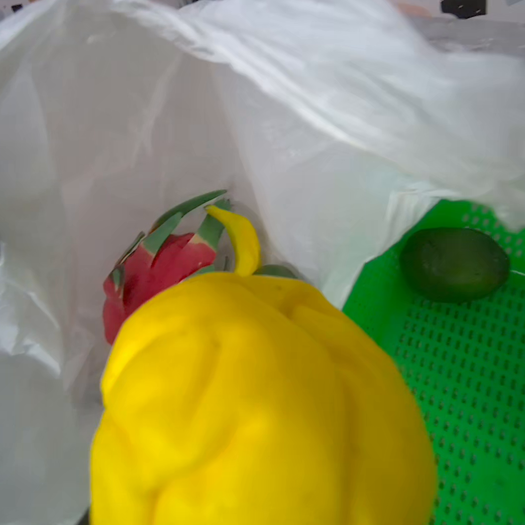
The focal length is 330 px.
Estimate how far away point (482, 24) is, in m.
0.42
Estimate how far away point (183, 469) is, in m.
0.06
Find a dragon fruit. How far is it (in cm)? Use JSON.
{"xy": [162, 259], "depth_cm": 31.1}
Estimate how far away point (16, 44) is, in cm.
13.1
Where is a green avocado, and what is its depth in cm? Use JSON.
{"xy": [455, 265], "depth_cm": 25.3}
